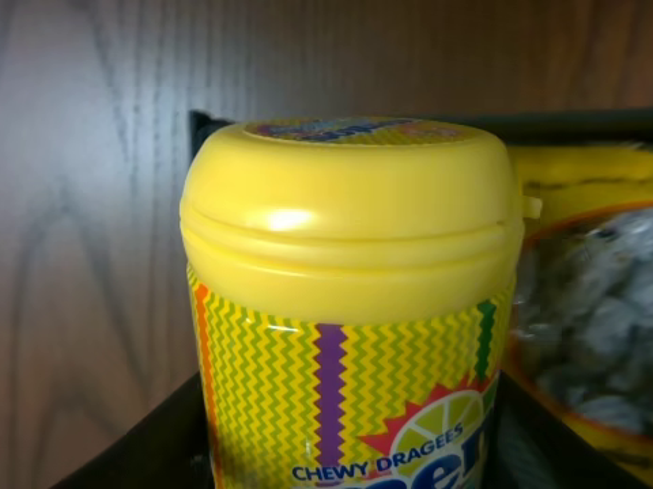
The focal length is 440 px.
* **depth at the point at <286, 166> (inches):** 2.3
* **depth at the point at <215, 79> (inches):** 7.6
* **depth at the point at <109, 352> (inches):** 8.7
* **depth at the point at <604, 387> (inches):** 5.3
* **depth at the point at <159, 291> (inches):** 8.3
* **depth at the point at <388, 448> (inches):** 2.4
